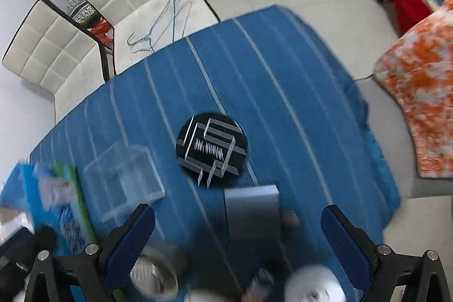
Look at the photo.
(1) If you pan a magnifier downward starting at the photo's top edge, which of the white round jar or the grey square block at pixel (251, 216) does it pass over first?
Solution: the grey square block
(2) Which way should the wrist camera pan, left or right, to push the white round jar out of the image soonest?
Solution: left
